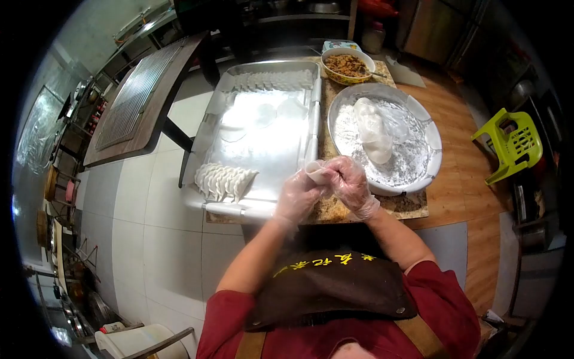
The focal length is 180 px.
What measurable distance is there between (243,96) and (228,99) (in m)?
0.060

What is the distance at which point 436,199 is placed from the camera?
0.921m

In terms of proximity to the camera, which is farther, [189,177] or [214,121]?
[214,121]

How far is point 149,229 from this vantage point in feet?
3.358

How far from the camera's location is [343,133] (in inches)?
20.02

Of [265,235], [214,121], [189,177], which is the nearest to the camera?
[265,235]

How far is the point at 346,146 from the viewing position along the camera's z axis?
502mm

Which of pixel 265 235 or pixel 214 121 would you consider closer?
pixel 265 235

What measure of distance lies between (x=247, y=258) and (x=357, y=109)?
51.9 centimetres

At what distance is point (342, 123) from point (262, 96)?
0.314 meters

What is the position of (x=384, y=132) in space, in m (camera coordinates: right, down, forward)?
(0.267, -0.162, 0.469)

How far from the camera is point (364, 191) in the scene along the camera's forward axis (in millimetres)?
336

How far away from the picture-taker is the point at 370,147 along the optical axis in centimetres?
48.0

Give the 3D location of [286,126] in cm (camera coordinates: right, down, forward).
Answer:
(-1.8, -19.8, 56.6)

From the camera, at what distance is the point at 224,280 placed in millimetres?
324

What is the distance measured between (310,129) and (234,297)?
48.6 centimetres

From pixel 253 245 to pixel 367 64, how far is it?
736 millimetres

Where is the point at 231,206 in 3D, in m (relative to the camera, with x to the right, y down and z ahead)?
(-0.164, 0.050, 0.479)

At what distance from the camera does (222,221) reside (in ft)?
1.680

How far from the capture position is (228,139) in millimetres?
582

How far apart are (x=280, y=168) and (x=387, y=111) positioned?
1.368ft

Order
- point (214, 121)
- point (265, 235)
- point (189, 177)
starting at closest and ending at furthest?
point (265, 235) → point (189, 177) → point (214, 121)
